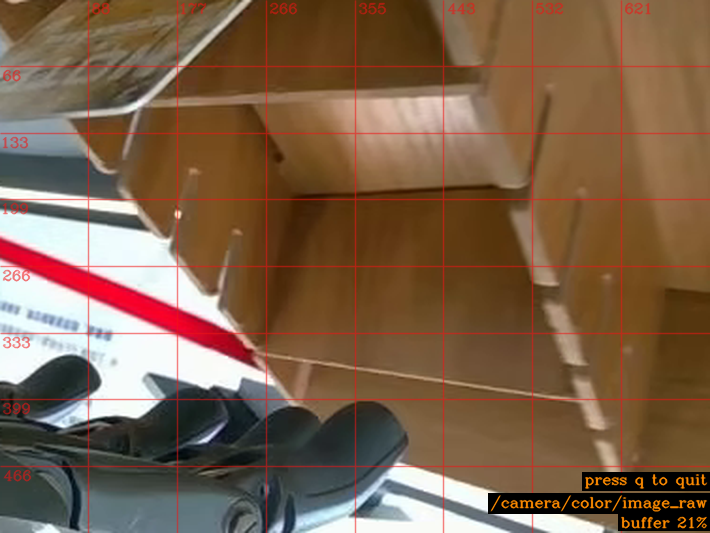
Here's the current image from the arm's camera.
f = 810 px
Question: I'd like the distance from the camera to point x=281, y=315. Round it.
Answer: 23 cm

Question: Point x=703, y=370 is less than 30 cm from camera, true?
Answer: yes

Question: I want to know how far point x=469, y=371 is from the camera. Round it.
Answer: 20 cm

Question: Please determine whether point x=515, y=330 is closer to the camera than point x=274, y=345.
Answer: yes

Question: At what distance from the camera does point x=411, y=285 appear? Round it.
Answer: 21 cm

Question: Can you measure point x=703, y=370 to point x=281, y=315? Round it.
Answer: 10 cm

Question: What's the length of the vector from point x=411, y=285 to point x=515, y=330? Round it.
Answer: 3 cm

